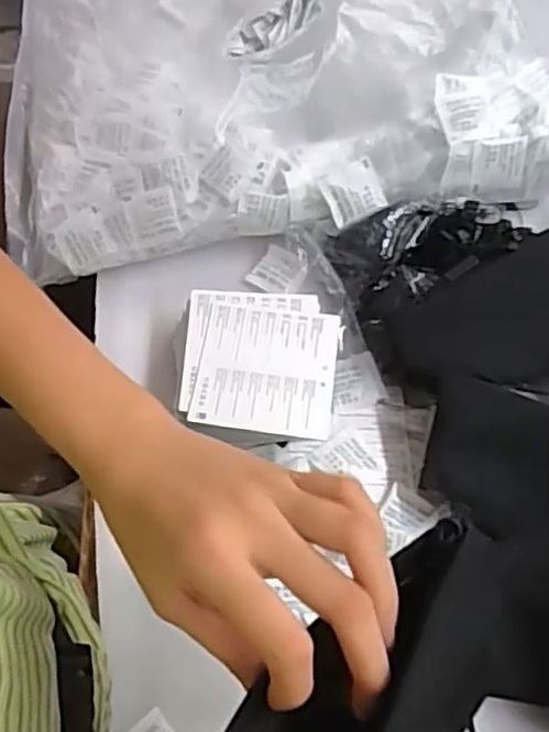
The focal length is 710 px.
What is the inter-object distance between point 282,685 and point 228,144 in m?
0.406

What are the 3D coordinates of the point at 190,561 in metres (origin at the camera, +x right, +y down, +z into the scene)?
(-0.029, 0.068, 0.244)

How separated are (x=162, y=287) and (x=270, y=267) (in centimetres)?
8.8

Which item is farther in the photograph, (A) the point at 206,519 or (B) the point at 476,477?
(B) the point at 476,477

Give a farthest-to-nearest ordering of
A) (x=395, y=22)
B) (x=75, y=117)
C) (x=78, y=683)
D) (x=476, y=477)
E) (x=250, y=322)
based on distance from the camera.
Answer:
(x=395, y=22), (x=75, y=117), (x=250, y=322), (x=476, y=477), (x=78, y=683)

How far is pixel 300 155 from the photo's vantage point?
1.823 feet

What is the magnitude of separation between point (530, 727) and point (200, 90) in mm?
486

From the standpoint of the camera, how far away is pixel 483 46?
1.995 ft

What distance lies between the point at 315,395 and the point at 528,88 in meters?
0.310

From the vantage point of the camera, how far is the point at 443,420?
487mm

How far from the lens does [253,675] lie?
26.9 centimetres

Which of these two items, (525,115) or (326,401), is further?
(525,115)

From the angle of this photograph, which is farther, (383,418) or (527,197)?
(527,197)

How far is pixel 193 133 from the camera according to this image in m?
0.536

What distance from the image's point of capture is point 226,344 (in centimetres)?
49.1

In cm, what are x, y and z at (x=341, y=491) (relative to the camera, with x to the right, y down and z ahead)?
(2.4, 4.6, 26.2)

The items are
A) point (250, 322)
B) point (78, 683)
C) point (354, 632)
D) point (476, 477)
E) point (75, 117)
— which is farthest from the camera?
point (75, 117)

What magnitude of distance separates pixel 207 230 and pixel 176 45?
0.173m

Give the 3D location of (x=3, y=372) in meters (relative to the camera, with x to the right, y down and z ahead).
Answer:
(-0.134, 0.003, 0.338)

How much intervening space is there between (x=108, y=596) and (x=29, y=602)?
12.9cm

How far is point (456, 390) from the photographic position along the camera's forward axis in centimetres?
49.0

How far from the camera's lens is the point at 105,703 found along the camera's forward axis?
38.0cm

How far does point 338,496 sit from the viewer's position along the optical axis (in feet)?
0.855
